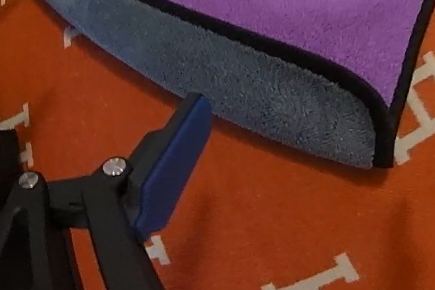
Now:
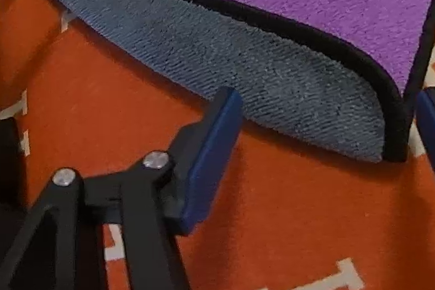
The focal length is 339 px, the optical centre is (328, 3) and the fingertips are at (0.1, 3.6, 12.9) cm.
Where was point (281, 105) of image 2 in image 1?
[285, 119]
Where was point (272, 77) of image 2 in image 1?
[278, 95]
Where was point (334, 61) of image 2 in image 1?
[332, 83]
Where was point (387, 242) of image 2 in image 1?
[377, 238]
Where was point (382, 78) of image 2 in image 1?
[374, 97]
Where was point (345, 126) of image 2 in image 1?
[341, 138]
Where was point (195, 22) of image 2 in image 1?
[205, 46]
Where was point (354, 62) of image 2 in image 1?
[349, 83]
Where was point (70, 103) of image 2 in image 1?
[79, 118]
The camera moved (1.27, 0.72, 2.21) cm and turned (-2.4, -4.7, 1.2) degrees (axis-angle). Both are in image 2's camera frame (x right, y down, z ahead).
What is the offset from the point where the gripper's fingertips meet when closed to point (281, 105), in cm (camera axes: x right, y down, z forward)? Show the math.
Match in image 1: (285, 119)
Lens distortion: small
With the camera's turn undone = (285, 119) rotated by (2.4, 4.7, -1.2) degrees = (316, 103)
Parallax in x = 316 - 281 = 35 px
Pixels from centre = 316 - 328 = -12 px
Depth = (focal length · move right - pixels from centre · move ahead) / parallax = (339 · 1.27 - (-12) · 2.21) / 35 = (430.53 - (-26.52)) / 35 = 457.05 / 35 = 13.1 cm
Right of the camera ≈ -1.9 cm
Down from the camera ≈ 4.1 cm
Offset = (right, down, depth) - fingertips = (-1.9, 4.1, 13.1) - (0.1, 3.6, 12.9) = (-2.0, 0.5, 0.2) cm
Between the fingers? yes
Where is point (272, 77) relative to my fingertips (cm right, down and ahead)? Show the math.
Match in image 1: (278, 95)
Lens distortion: small
With the camera's turn undone = (278, 95) rotated by (2.4, 4.7, -1.2) degrees = (308, 80)
Parallax in x = 308 - 272 = 36 px
Pixels from centre = 308 - 328 = -20 px
Depth = (focal length · move right - pixels from centre · move ahead) / parallax = (339 · 1.27 - (-20) · 2.21) / 36 = (430.53 - (-44.2)) / 36 = 474.73 / 36 = 13.2 cm
Right of the camera = (x - centre x) · depth / focal length = (272 - 328) · 13.2 / 339 = -2.2 cm
Down from the camera = (y - centre y) · depth / focal length = (77 - 3) · 13.2 / 339 = 2.9 cm
Offset = (right, down, depth) - fingertips = (-2.2, 2.9, 13.2) - (0.1, 3.6, 12.9) = (-2.3, -0.7, 0.3) cm
Between the fingers? maybe
